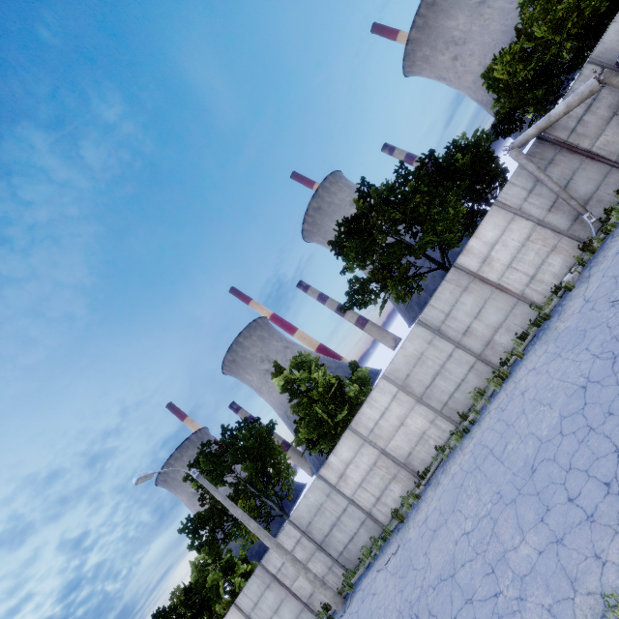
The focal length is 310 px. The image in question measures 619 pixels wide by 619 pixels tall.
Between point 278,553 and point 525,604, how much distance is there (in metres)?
11.4

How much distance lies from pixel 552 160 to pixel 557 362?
27.4 ft

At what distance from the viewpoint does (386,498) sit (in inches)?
551

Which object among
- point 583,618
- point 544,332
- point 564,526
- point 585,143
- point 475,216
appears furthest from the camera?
point 475,216

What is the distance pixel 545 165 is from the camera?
12.2 meters

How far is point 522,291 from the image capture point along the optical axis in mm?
12484

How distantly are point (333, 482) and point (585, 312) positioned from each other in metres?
12.1

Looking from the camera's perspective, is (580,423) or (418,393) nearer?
(580,423)

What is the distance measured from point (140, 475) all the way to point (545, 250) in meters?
19.3

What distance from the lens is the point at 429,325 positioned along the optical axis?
13609mm

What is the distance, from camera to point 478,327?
13.0 metres

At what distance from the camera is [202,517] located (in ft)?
54.7

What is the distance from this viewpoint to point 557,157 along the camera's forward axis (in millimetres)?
12117

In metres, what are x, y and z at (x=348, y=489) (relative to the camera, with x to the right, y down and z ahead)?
(1.83, 8.44, 14.48)

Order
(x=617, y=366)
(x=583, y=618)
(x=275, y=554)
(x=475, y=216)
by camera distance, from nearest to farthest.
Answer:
(x=583, y=618), (x=617, y=366), (x=275, y=554), (x=475, y=216)

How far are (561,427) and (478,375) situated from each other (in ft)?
18.6

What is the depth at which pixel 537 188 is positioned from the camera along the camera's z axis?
12.3 m

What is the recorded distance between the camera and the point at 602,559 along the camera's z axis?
4.79 m

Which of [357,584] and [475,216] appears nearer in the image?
[357,584]

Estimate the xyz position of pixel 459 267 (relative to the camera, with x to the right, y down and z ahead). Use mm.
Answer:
(6431, -1799, 13234)

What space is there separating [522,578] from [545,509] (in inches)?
54.2

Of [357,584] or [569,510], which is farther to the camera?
[357,584]

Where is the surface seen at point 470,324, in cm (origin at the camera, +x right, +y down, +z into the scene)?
(681, 63, 1309)
